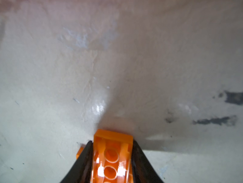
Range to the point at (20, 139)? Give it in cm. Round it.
13 cm

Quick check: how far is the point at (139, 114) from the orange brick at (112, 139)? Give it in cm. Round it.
3 cm

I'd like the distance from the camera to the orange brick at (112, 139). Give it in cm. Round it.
9 cm

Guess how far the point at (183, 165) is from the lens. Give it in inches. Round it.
4 in

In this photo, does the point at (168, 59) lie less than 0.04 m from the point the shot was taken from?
no

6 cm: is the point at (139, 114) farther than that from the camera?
yes

